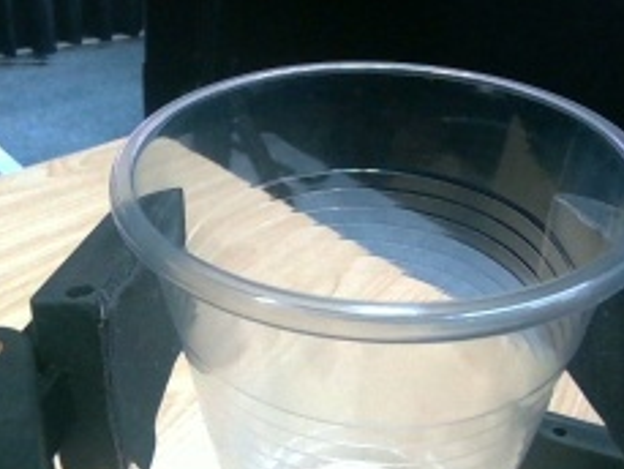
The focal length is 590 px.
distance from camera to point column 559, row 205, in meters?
0.098 m
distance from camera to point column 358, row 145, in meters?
0.134 m
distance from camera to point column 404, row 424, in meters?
0.071 m
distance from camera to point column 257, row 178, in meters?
0.125 m
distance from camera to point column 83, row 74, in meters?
2.071 m
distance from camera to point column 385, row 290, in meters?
0.139 m
